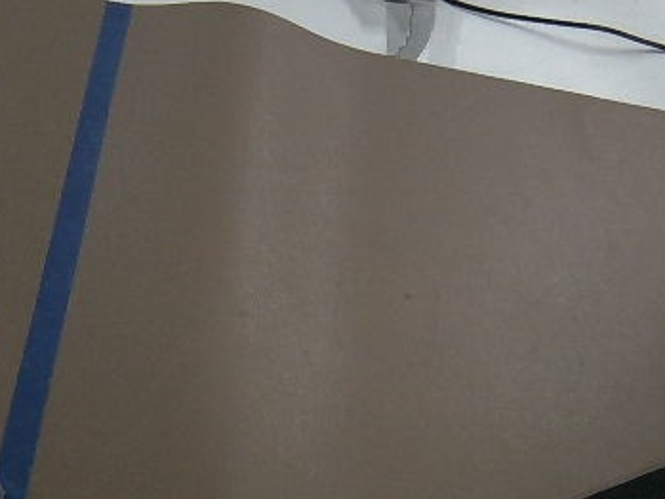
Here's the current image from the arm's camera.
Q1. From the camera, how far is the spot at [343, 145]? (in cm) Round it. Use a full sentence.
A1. The range from the camera to the spot at [343, 145] is 36 cm.

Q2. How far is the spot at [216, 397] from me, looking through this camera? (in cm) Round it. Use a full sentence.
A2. The distance between the lens and the spot at [216, 397] is 29 cm.

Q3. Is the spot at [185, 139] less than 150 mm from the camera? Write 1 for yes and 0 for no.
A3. 0

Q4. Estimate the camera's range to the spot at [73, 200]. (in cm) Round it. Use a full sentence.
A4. The spot at [73, 200] appears at a camera distance of 32 cm.

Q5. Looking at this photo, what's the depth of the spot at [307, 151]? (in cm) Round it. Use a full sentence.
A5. The spot at [307, 151] lies at roughly 35 cm from the camera.

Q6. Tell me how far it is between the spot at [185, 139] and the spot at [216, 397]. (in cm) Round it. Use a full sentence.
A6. The actual distance between the spot at [185, 139] and the spot at [216, 397] is close to 10 cm.

